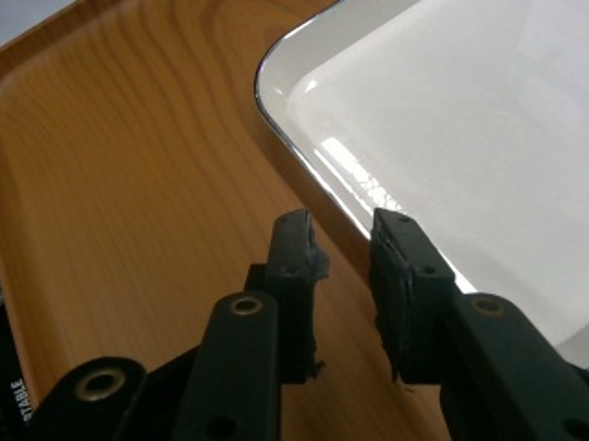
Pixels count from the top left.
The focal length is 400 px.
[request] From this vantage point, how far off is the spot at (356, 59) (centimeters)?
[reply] 16.8 centimeters
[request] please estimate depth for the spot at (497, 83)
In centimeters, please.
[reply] 15.0 centimeters
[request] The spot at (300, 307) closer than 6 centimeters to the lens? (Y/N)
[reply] N
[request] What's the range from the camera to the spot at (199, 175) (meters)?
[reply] 0.165 meters
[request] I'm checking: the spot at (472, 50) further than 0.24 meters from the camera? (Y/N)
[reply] N
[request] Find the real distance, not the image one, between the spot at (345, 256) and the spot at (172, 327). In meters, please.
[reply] 0.065 meters
